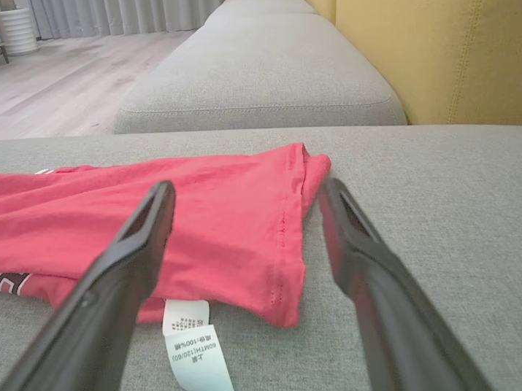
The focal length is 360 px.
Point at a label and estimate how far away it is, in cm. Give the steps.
Position in the image: (194, 349)
Edges: (173, 372), (223, 357)
Size in the image = sqrt((223 - 173)^2 + (372 - 357)^2) = 52 px
Real size: about 2.5 cm
Depth = focal length * real size / size in the image = 360 * 2.5 / 52 = 17.3 cm
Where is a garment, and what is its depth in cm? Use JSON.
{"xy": [9, 232], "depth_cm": 23.2}
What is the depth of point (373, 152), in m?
0.37
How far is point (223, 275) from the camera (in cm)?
20.3
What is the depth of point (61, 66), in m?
2.63
